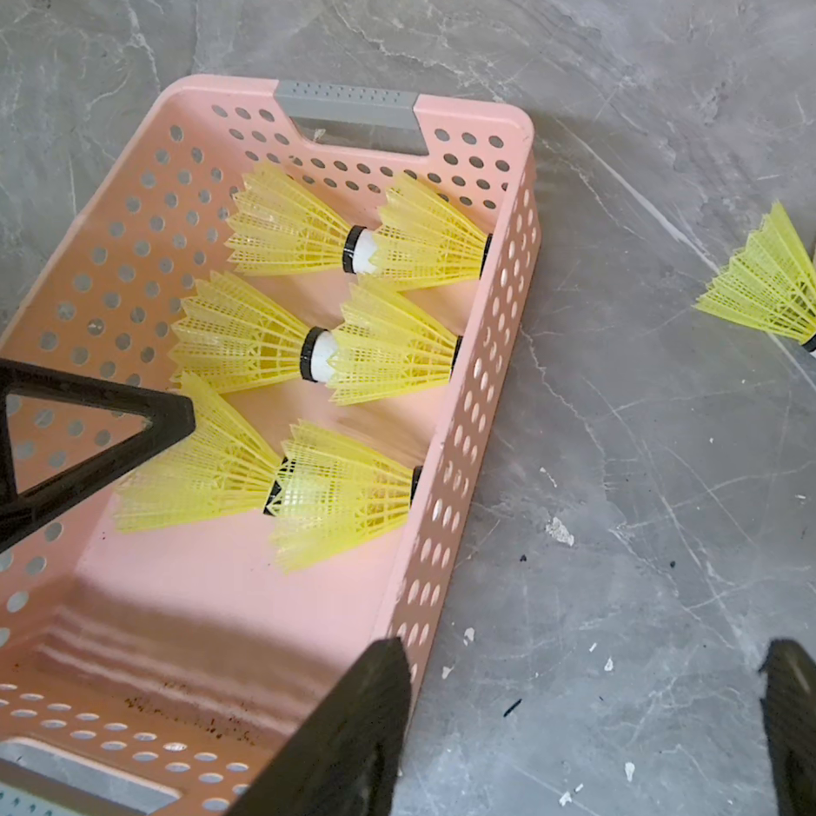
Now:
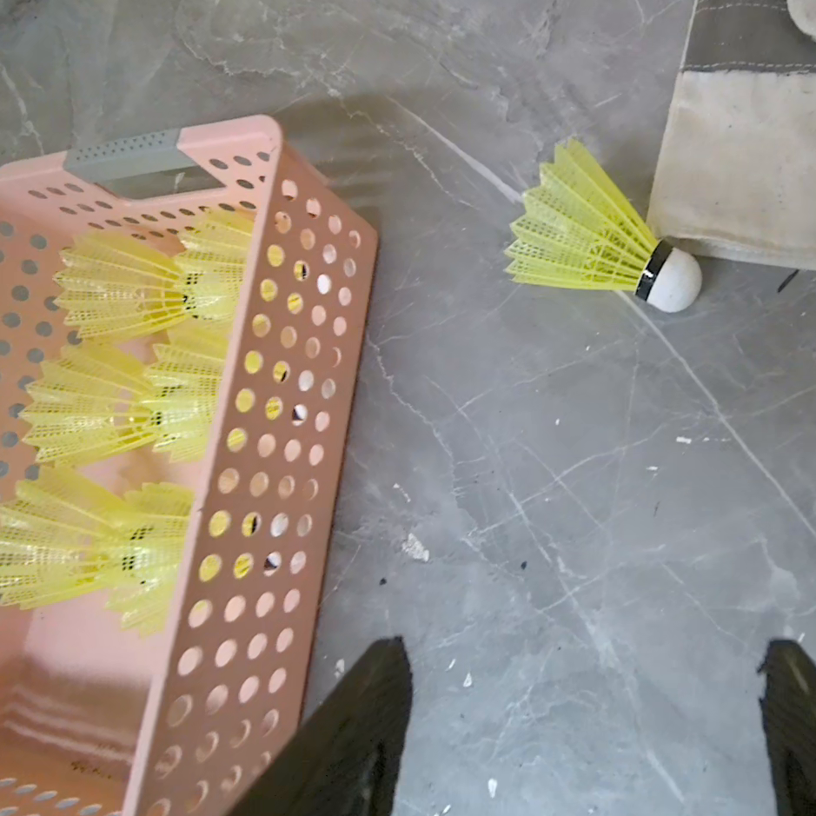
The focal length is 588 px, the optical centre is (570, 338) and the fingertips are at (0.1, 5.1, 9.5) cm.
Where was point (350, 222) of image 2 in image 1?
[534, 219]
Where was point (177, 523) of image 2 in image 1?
[340, 463]
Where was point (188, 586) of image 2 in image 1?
[422, 522]
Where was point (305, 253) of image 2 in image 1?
[515, 236]
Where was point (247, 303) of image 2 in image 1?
[492, 266]
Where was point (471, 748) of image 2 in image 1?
[609, 731]
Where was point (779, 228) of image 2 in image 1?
out of view
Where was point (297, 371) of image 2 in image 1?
[491, 340]
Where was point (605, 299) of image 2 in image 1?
[761, 342]
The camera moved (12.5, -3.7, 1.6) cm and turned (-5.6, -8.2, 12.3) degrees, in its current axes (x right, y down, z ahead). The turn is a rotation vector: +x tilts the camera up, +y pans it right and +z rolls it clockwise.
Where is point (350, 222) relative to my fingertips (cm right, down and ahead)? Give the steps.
In image 1: (534, 219)
Lens distortion: small
Corrected for the turn = (534, 219) rotated by (5.6, 8.2, -12.3) degrees = (586, 160)
Disparity in x = 586 - 350 = 236 px
Pixels from centre = 586 - 570 = 16 px
Depth = (focal length · move right - pixels from centre · move ahead) / disparity = (588 · 12.5 - 16 · 1.6) / 236 = (7350 - 25.6) / 236 = 7324.4 / 236 = 31.0 cm
Right of the camera ≈ -11.7 cm
Down from the camera ≈ -5.8 cm
From the fingertips = (right, down, depth) - fingertips = (-11.7, -5.8, 31.0) - (0.1, 5.1, 9.5) = (-11.8, -10.9, 21.5) cm
Between the fingers? no
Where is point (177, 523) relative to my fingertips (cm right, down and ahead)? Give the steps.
In image 1: (340, 463)
Lens distortion: small
Corrected for the turn = (340, 463) rotated by (5.6, 8.2, -12.3) degrees = (459, 435)
Disparity in x = 459 - 177 = 282 px
Pixels from centre = 459 - 570 = -111 px
Depth = (focal length · move right - pixels from centre · move ahead) / disparity = (588 · 12.5 - (-111) · 1.6) / 282 = (7350 - (-177.6)) / 282 = 7527.6 / 282 = 26.7 cm
Right of the camera ≈ -18.0 cm
Down from the camera ≈ 7.9 cm
From the fingertips = (right, down, depth) - fingertips = (-18.0, 7.9, 26.7) - (0.1, 5.1, 9.5) = (-18.1, 2.8, 17.2) cm
Between the fingers? no
